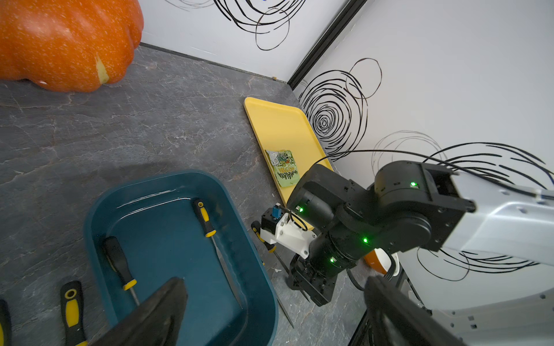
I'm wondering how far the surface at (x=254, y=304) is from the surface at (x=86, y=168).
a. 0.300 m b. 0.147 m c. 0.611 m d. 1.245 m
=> a
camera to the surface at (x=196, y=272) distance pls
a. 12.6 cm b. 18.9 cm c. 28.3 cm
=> c
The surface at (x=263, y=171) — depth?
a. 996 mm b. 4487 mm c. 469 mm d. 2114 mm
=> c
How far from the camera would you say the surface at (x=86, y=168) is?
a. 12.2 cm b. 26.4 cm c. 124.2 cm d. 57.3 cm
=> b
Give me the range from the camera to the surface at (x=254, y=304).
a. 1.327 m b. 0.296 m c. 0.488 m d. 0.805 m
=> b
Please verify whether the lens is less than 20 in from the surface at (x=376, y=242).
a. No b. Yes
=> b
